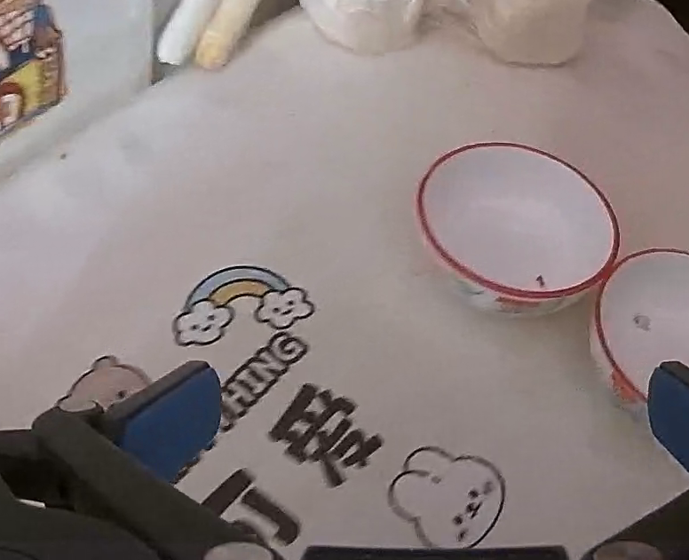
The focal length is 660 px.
In this photo, of the spot at (120, 143) and the spot at (668, 402), the one closer to the camera is the spot at (668, 402).
In this photo, of the spot at (376, 199) and the spot at (296, 488), the one closer to the camera is the spot at (296, 488).
In this photo, of the spot at (529, 261) and the spot at (514, 134), the one closer to the camera is the spot at (529, 261).
The distance from the spot at (529, 261) to the spot at (120, 143) is 0.216 metres.
The distance between the lens and the spot at (436, 338) is 0.277 metres.
